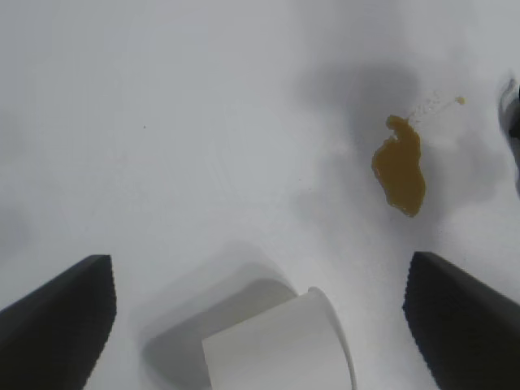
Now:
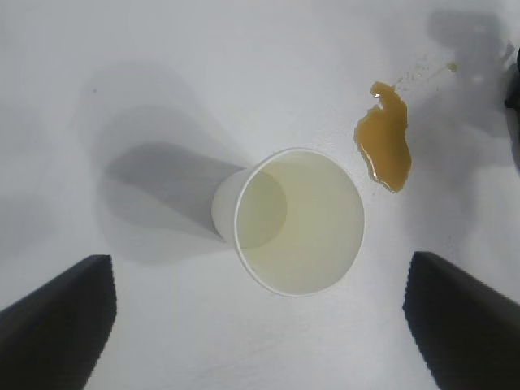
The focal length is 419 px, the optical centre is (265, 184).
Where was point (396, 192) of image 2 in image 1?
[411, 216]
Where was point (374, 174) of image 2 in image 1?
[391, 199]
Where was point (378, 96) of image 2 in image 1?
[393, 128]
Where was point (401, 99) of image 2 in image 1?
[414, 130]
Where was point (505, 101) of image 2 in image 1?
[510, 131]
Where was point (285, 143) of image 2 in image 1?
[310, 171]
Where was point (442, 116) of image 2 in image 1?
[452, 146]
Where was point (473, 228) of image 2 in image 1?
[485, 250]
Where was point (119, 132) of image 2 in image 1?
[165, 162]
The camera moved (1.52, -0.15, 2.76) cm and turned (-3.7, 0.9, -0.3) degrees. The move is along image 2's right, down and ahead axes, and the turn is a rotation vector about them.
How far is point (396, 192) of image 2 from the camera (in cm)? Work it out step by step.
In image 1: (411, 216)
Lens distortion: small
Without the rotation = (411, 216) rotated by (3.7, -0.9, 0.3) degrees = (403, 190)
Disparity in x = 403 - 396 = 7 px, too small to triangulate
Depth ≈ 32.1 cm
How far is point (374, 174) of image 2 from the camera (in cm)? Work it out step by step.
In image 1: (391, 199)
Lens distortion: small
Without the rotation = (391, 199) rotated by (3.7, -0.9, 0.3) degrees = (384, 173)
Disparity in x = 384 - 374 = 10 px
Pixels from centre = 384 - 265 = 119 px
Depth = (focal length × move right - pixels from centre × move ahead) / disparity = (419 × 1.52 - 119 × 2.76) / 10 = (636.88 - 328.44) / 10 = 308.44 / 10 = 30.8 cm
